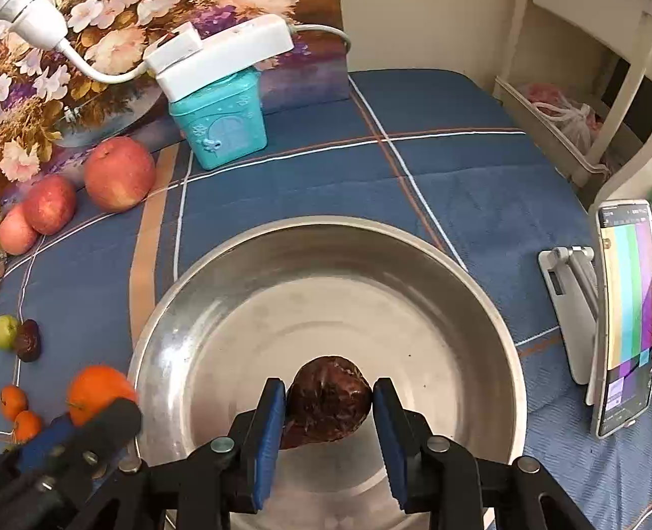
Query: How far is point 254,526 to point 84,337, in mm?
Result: approx 199 millimeters
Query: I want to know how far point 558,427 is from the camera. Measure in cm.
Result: 14.0 centimeters from the camera.
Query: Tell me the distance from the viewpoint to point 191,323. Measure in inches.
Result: 7.2 inches, roughly.
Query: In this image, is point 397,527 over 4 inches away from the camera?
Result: Yes
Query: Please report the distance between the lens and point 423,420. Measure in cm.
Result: About 8.1 centimeters from the camera.
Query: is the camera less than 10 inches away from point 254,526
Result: Yes
